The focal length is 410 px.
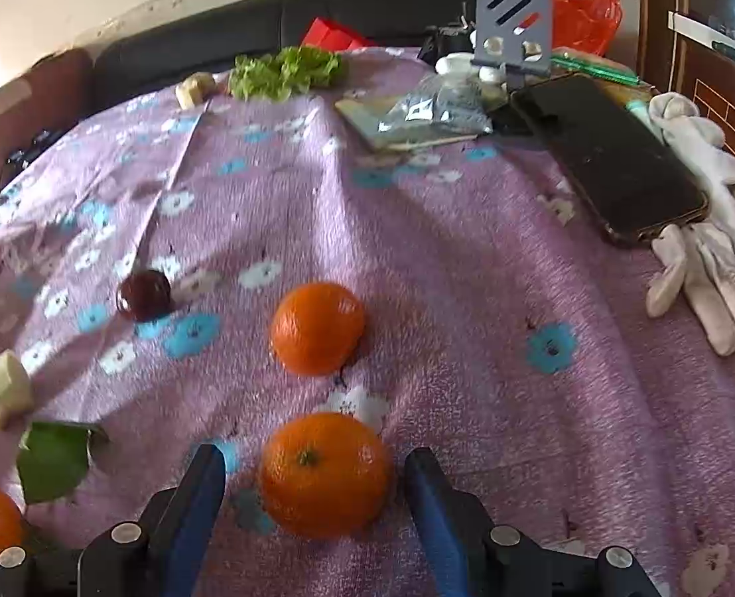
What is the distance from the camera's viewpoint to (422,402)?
0.440 ft

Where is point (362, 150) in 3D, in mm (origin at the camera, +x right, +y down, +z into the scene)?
(-1, -99, 261)

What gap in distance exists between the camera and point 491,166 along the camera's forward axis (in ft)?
0.749

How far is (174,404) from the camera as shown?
14.5 centimetres

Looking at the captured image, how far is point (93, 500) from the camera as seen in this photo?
0.376ft

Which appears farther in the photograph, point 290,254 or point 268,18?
point 268,18

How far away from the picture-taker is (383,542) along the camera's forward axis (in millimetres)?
103

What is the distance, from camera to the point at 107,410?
14.3 cm

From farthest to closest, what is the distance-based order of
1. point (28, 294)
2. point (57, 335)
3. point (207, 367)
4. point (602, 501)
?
point (28, 294) > point (57, 335) > point (207, 367) > point (602, 501)

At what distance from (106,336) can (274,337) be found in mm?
102

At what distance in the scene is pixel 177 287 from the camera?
0.628 ft

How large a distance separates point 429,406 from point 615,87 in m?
0.292

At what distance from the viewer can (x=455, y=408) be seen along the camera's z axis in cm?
13.2

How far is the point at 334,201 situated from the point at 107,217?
0.599ft

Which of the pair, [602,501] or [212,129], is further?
[212,129]

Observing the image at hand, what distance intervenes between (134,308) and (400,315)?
120 mm

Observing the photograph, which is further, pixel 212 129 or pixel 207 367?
pixel 212 129

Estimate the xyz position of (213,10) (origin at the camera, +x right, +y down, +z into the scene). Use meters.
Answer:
(-0.494, -1.063, 1.120)

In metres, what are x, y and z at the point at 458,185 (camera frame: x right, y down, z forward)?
(0.052, -0.063, 0.218)

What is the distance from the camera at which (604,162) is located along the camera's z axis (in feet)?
0.679

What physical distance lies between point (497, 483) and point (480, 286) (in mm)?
86

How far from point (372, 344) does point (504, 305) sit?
60 millimetres

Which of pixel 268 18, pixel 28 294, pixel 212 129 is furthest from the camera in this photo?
pixel 268 18
